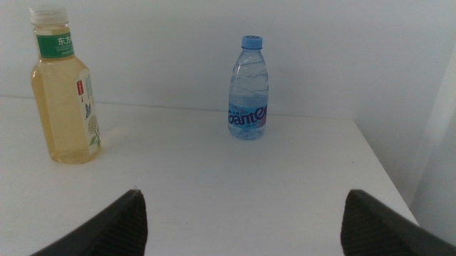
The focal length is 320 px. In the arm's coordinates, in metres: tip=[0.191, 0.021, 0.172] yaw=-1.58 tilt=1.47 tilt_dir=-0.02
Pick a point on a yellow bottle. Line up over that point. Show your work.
Yellow bottle: at (60, 74)
Spot straight below the gripper: below the image
Offset right in the image ≈ -0.208 m
Offset up in the image ≈ 0.287 m
Image right, in the arm's axes = (cos(yaw), sin(yaw)) = (cos(-1.58), sin(-1.58)) = (-0.009, -1.000)
Image up, in the arm's axes = (-sin(yaw), cos(yaw)) = (1.000, -0.009)
Move = offset right × image right + offset up × image up = -0.208 × (-0.009, -1.000) + 0.287 × (1.000, -0.009) = (0.289, 0.205) m
New position = tip + move = (0.191, 0.021) + (0.289, 0.205) = (0.480, 0.226) m
Distance to move = √(0.289² + 0.205²) = 0.354 m
Lined up before the move (within 0.02 m)? 0.354 ≥ 0.02, so no
